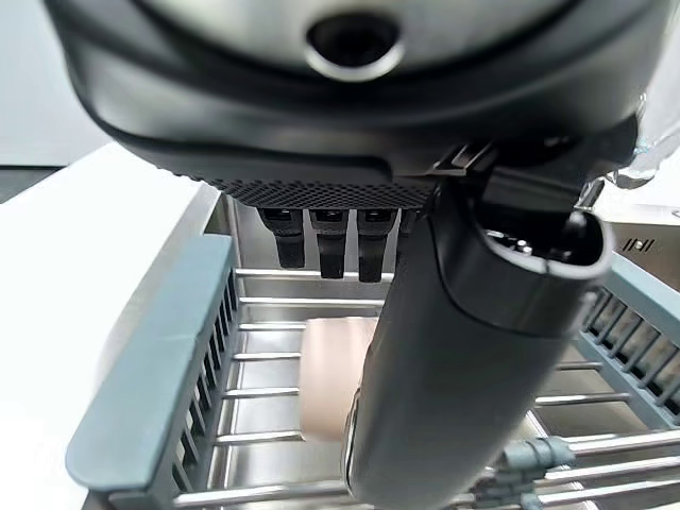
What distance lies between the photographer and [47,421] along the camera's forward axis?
118 mm

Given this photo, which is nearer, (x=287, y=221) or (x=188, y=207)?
(x=287, y=221)

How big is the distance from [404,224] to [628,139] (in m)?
0.07

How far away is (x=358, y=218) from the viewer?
0.13 m

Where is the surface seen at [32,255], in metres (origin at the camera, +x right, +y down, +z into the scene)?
(-0.199, -0.008, 0.197)

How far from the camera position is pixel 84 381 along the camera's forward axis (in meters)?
0.13

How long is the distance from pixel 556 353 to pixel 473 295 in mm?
24

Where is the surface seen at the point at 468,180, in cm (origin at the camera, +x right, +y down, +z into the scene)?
(2.3, -1.8, 6.6)

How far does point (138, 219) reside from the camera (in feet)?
0.80

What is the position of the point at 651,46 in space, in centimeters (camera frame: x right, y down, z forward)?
(4.4, -3.3, 4.7)

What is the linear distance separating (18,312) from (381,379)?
0.619ft

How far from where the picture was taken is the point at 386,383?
90 mm

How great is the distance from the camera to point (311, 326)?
0.636ft

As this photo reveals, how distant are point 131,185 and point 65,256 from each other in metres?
0.12

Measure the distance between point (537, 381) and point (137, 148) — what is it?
0.322 feet

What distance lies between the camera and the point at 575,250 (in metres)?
0.07

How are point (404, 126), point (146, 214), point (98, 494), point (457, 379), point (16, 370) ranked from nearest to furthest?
point (404, 126), point (457, 379), point (98, 494), point (16, 370), point (146, 214)

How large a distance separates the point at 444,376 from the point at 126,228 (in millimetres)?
246

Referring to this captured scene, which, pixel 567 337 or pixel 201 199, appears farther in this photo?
pixel 201 199

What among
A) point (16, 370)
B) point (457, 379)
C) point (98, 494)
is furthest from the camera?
point (16, 370)

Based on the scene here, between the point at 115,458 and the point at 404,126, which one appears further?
the point at 115,458

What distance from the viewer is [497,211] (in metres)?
0.07

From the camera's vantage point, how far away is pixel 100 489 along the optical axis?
0.332 feet
